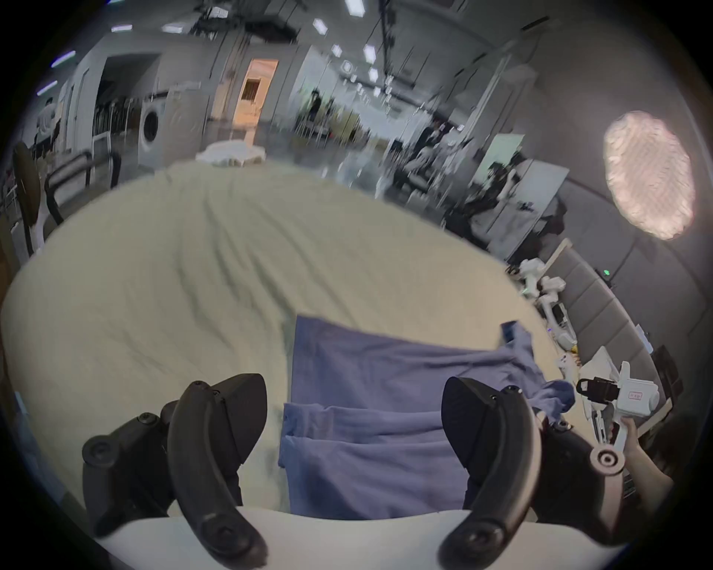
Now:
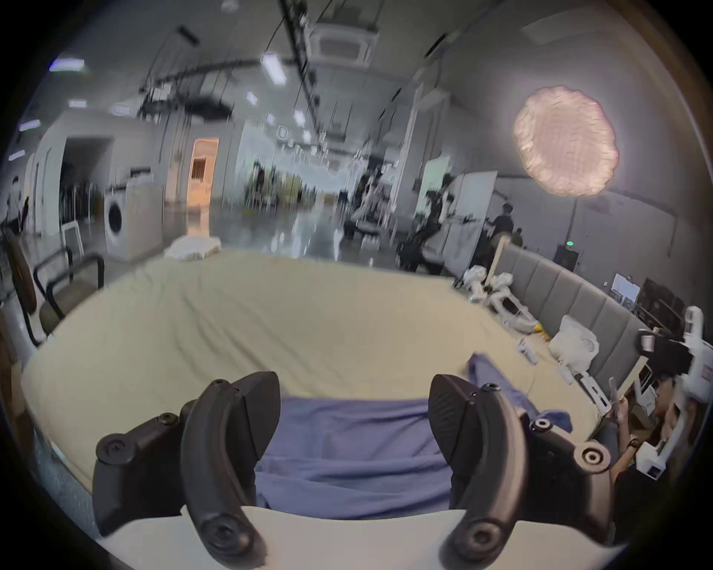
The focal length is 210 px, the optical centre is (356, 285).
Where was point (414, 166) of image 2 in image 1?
[480, 135]
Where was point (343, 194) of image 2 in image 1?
[398, 143]
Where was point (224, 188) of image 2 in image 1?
[275, 111]
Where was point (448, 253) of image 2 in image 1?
[493, 234]
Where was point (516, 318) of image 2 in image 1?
[561, 330]
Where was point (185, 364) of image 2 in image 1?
[182, 294]
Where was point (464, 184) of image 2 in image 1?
[530, 170]
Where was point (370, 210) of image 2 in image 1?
[423, 165]
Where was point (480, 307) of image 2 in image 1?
[529, 303]
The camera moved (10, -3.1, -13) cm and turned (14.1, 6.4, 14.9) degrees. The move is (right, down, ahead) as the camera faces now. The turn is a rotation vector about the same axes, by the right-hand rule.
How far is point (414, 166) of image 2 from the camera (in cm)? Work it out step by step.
In image 1: (480, 135)
Lens distortion: too large to triangulate
Depth by eye ≈ 526.7 cm
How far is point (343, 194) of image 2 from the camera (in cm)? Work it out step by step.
In image 1: (398, 143)
Lens distortion: too large to triangulate
Depth by eye ≈ 665.7 cm
